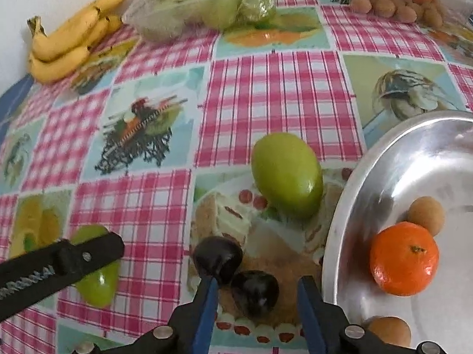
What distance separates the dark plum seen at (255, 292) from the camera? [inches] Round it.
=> 5in
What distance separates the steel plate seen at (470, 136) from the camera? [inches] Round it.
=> 5in
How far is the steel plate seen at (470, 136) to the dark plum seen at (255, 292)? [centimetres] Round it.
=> 18cm
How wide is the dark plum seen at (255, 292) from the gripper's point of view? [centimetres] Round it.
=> 3cm
